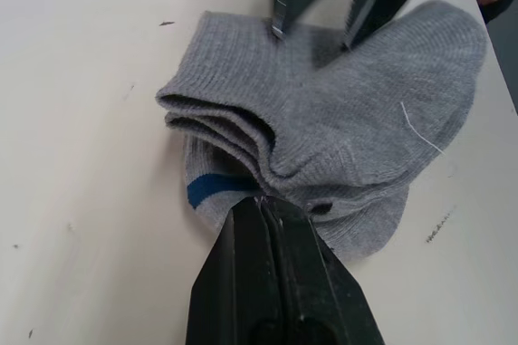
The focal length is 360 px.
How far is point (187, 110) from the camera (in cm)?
10.8
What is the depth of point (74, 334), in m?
0.10
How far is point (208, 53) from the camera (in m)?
0.12
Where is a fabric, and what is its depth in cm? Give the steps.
Pixel: (305, 115)
Endpoints: (187, 141), (459, 128)
Span in pixels = √((459 - 187)² + (141 - 128)²) = 272 px
Actual span ≈ 8.8 cm
Depth = focal length · actual span / span in pixels = 360 · 8.8 / 272 = 11.6 cm
